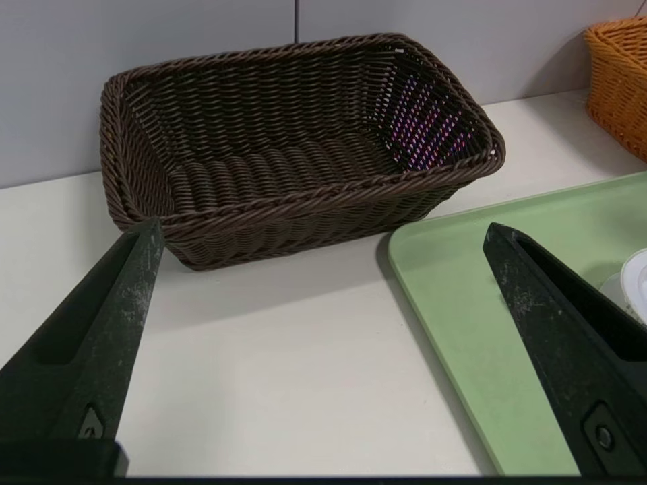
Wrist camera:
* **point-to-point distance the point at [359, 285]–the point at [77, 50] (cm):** 31.6
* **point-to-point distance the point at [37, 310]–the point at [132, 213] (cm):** 14.4
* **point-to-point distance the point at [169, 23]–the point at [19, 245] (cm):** 24.3
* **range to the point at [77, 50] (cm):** 35.8
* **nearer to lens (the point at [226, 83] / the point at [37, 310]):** point at [37, 310]
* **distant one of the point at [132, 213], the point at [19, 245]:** point at [19, 245]
